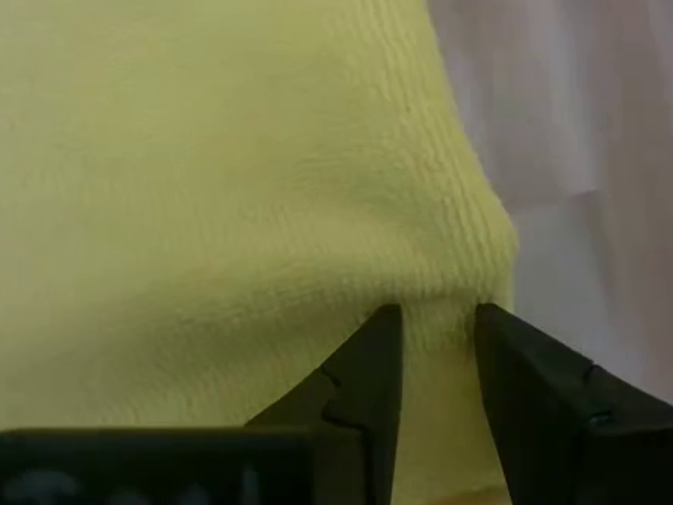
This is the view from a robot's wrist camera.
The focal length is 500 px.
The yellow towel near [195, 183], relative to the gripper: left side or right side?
Left

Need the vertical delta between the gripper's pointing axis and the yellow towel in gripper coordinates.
3.0 cm up

